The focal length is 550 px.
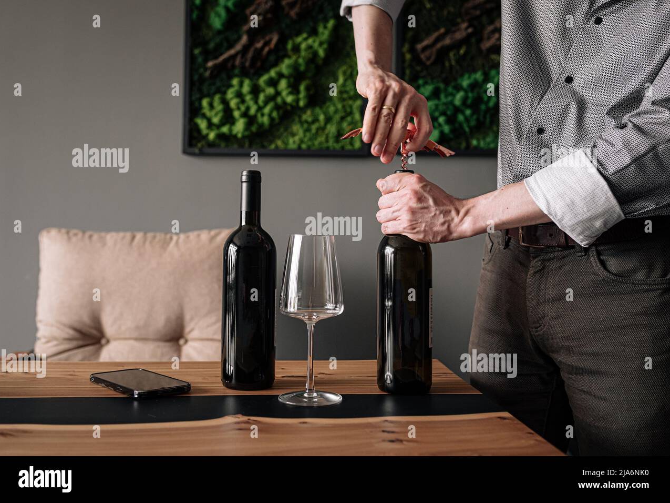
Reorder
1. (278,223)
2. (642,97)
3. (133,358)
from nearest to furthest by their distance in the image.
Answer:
(642,97), (133,358), (278,223)

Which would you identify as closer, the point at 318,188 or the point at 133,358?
the point at 133,358

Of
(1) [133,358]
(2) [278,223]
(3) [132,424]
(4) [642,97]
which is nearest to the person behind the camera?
(3) [132,424]

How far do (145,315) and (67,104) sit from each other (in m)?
0.83

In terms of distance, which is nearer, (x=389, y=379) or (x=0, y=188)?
(x=389, y=379)

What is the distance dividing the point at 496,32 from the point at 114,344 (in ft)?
5.59

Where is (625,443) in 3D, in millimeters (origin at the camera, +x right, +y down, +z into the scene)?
(508, 335, 961)

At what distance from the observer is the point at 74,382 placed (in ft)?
3.01

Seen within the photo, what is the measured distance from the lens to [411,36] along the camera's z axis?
2.00 meters

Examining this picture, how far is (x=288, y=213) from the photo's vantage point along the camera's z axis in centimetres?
199

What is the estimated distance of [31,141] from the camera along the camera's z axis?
193 centimetres

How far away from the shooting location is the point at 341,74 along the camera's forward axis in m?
1.98

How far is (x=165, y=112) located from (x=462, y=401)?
5.12 feet

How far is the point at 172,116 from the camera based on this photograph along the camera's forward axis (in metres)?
1.96

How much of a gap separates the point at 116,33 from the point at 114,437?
1710mm

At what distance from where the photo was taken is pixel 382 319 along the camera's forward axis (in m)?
0.84

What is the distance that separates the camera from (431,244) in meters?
2.02

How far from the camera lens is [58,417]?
707 millimetres

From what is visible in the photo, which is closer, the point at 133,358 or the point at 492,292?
the point at 492,292

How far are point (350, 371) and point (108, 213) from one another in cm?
129

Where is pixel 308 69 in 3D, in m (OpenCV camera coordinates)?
(-0.09, -0.66, 1.97)

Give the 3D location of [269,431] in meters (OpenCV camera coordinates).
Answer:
(-0.08, 0.22, 0.67)

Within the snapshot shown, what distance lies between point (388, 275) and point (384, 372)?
152 millimetres
